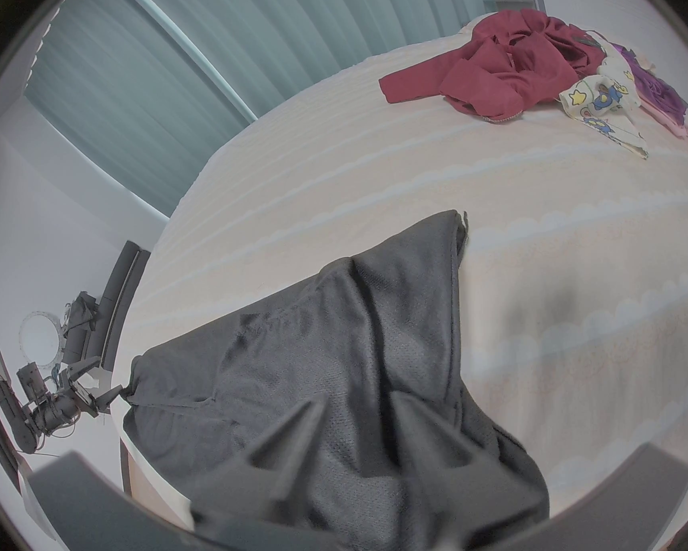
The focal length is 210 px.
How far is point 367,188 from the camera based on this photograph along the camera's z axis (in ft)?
0.677

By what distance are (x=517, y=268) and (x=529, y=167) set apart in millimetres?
106

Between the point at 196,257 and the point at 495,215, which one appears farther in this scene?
the point at 196,257

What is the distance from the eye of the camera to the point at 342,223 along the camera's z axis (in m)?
0.198

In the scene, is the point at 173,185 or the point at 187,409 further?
the point at 173,185

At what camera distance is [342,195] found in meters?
0.220

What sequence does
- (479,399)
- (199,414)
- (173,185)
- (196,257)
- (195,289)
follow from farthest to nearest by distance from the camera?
(173,185), (196,257), (195,289), (199,414), (479,399)

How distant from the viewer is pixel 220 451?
15.3cm

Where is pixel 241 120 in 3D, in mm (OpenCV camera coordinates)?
(-728, -1095, 1187)

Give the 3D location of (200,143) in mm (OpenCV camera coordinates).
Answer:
(-1142, -1052, 1303)

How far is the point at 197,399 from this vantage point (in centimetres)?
21.2

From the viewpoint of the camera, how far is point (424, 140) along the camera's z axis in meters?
0.204

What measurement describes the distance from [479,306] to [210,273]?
34.3 cm

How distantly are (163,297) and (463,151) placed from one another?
1.926ft

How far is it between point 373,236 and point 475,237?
0.081 meters

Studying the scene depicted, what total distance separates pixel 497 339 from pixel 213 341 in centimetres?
29.3

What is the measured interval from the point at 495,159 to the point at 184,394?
0.467m

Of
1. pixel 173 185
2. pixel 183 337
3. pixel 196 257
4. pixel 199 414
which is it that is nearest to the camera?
pixel 199 414

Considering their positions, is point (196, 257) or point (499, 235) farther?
point (196, 257)

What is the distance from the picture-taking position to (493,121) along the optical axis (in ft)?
0.544

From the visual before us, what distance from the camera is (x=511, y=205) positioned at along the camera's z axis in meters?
0.126

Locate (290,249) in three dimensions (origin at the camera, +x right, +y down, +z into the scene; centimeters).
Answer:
(-5.7, -2.8, 21.8)

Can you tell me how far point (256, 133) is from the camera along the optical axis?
27.98 inches
